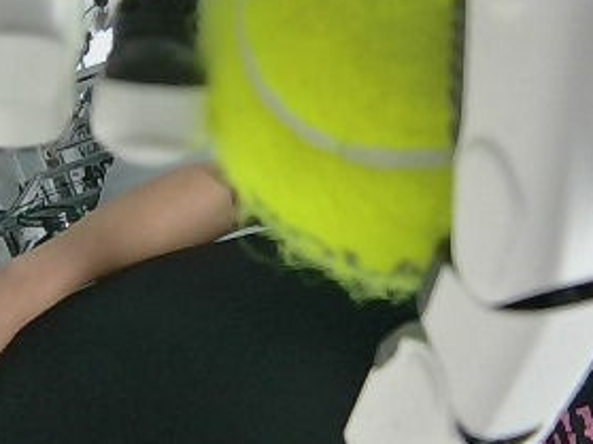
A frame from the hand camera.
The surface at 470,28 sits 86 mm from the camera.
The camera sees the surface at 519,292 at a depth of 93 mm.
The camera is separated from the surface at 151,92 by 143 mm.
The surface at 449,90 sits 103 mm from the camera.
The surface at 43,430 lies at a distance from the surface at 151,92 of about 711 mm.
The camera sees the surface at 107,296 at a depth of 862 mm.
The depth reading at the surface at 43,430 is 804 mm.
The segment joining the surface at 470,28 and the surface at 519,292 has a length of 24 mm.
